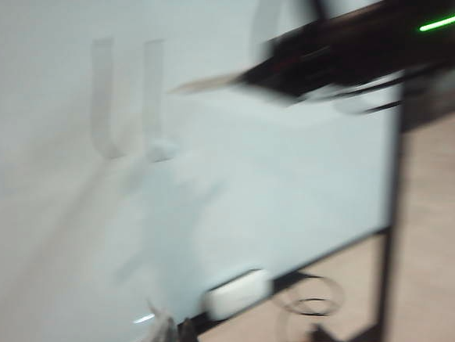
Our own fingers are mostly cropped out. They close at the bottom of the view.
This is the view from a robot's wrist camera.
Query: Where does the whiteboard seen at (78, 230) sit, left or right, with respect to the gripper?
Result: left
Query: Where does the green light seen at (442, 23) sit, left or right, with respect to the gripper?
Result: right
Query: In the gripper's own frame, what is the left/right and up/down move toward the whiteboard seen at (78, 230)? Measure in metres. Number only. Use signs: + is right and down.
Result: (-0.183, 0.217)
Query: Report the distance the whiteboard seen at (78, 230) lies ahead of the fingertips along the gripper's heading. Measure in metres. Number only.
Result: 0.346
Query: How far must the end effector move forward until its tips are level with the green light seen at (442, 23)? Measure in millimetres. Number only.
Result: 204
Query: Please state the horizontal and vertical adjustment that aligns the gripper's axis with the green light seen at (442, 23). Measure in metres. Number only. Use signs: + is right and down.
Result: (0.165, -0.061)
